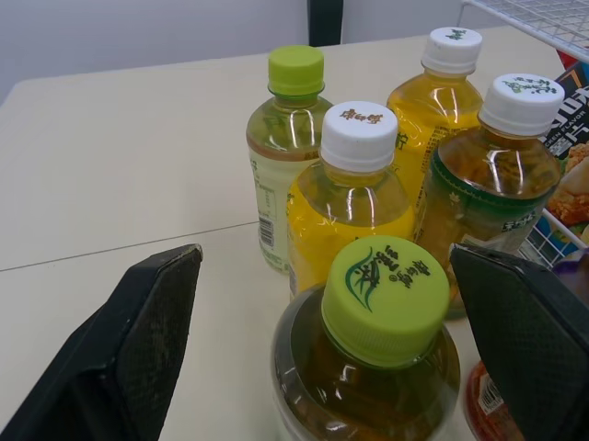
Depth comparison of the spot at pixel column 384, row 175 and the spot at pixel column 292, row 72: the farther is the spot at pixel column 292, row 72.
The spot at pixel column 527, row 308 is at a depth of 69 mm.
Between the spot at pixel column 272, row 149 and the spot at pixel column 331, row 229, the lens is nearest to the spot at pixel column 331, row 229.
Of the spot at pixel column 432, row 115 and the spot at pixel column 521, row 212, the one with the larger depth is the spot at pixel column 432, row 115.
